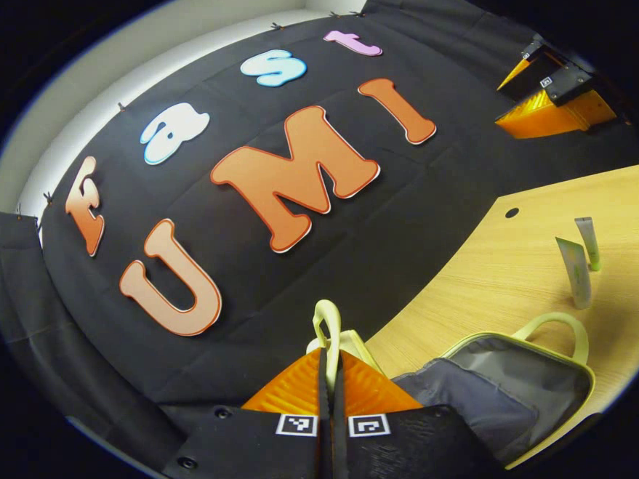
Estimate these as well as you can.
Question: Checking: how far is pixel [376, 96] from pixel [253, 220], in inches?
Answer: about 25.0in

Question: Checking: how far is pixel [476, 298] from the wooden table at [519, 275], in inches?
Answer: about 5.5in

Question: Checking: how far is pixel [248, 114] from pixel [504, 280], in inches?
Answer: about 35.4in

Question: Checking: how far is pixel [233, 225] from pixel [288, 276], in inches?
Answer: about 8.7in

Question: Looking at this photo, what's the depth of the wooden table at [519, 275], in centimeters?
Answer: about 41.5cm

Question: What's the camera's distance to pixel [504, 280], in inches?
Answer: about 17.8in

